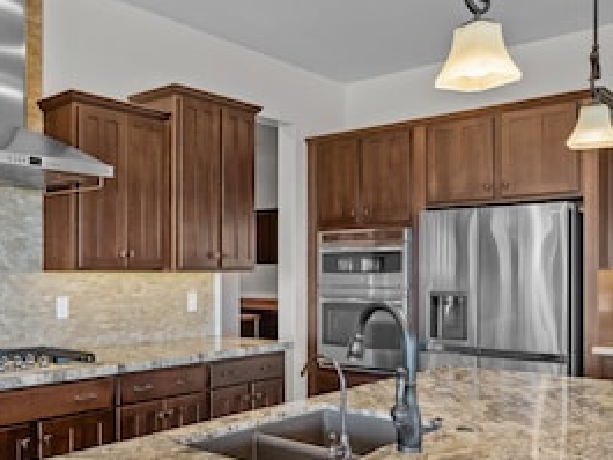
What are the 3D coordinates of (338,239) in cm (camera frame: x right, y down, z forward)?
(20, 8, 548)

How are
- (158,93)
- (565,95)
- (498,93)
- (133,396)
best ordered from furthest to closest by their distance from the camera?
(498,93)
(565,95)
(158,93)
(133,396)

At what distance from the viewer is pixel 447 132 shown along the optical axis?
5.17 m

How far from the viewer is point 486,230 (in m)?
4.82

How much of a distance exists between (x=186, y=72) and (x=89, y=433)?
2.53 meters

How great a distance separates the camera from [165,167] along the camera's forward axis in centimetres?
392

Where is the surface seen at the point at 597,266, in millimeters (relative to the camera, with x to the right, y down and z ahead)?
(1636, 230, 4586)

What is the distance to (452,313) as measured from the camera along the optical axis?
4.90m

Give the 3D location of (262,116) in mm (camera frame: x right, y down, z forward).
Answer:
(-363, -847, 5396)

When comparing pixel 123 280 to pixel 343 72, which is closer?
pixel 123 280

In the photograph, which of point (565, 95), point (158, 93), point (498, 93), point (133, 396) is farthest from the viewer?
point (498, 93)

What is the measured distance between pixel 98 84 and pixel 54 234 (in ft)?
3.24

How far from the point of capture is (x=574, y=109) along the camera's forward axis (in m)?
4.72

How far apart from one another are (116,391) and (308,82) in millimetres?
3435

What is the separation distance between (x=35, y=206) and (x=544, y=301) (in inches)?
119

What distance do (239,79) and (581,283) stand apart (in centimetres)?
253

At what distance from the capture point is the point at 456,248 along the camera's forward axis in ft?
16.2

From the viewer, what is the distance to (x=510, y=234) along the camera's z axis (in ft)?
15.5

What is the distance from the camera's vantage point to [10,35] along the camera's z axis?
10.5 feet

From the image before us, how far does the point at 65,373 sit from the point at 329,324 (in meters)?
2.82

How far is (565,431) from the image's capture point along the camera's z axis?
214 cm

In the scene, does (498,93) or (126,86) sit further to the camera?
(498,93)

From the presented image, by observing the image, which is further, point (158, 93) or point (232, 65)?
point (232, 65)
